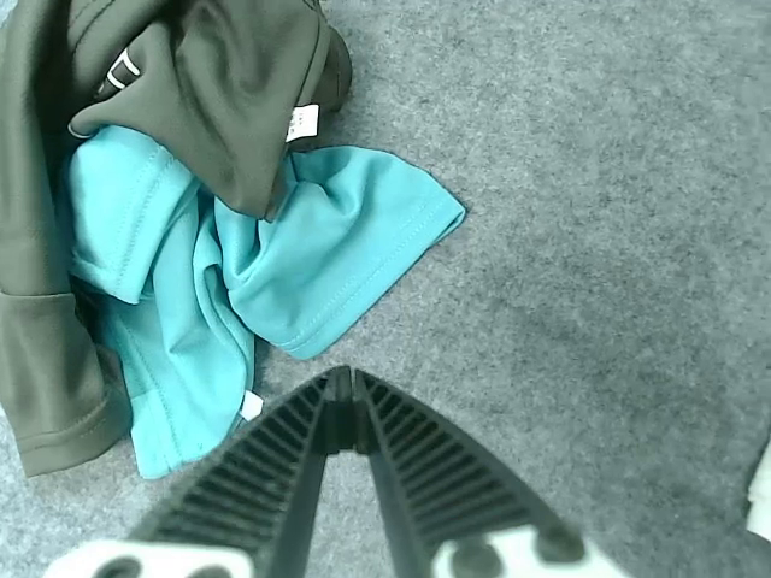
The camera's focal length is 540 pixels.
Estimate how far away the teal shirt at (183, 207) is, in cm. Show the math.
Real span: about 12.8 cm
Edge pixels: (111, 126), (314, 354)
Apparent span = sqrt((314 - 111)^2 + (354 - 126)^2) = 305 px
Distance from the camera = focal length * real span / apparent span = 540 * 12.8 / 305 = 22.7 cm
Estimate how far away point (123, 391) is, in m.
0.25
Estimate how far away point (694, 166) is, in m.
0.27
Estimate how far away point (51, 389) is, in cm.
22.8
